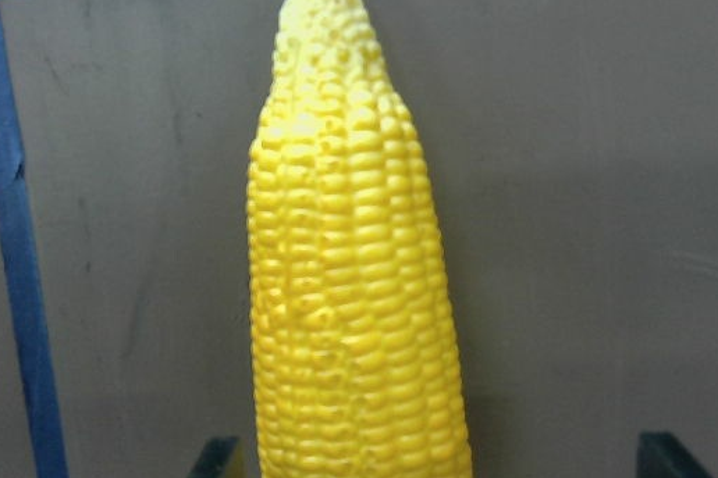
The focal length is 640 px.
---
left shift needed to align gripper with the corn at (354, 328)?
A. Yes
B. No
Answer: A.
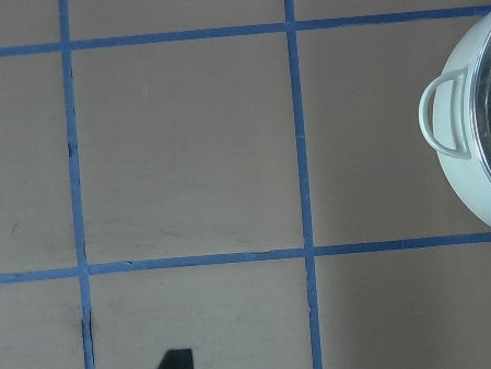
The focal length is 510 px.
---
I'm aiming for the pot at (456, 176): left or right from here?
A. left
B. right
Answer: B.
